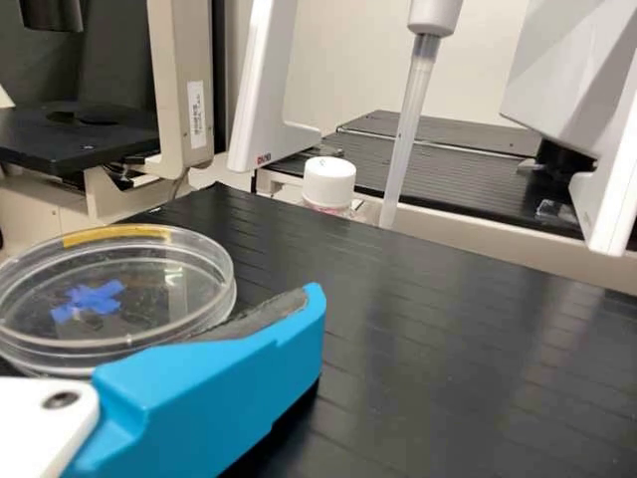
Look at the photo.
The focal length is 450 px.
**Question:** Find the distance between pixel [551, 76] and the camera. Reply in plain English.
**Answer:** That's 16.9 inches.

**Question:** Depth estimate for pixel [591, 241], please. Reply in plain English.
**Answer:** The camera is 11.1 inches from pixel [591, 241].

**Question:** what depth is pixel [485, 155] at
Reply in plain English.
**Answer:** That's 22.0 inches.

